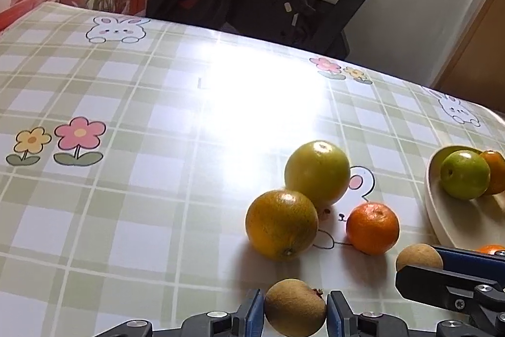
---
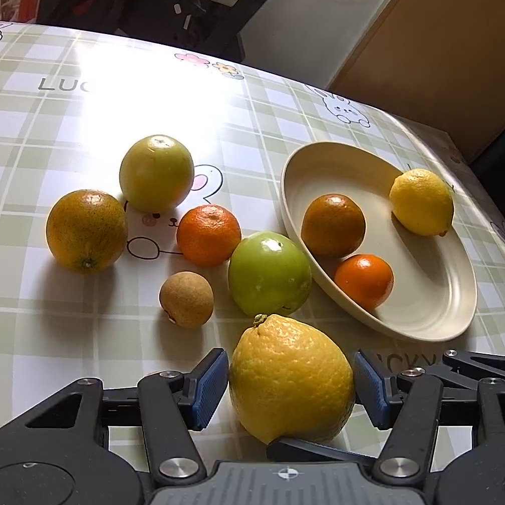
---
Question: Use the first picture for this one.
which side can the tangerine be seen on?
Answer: right

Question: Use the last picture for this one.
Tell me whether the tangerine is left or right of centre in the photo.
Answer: right

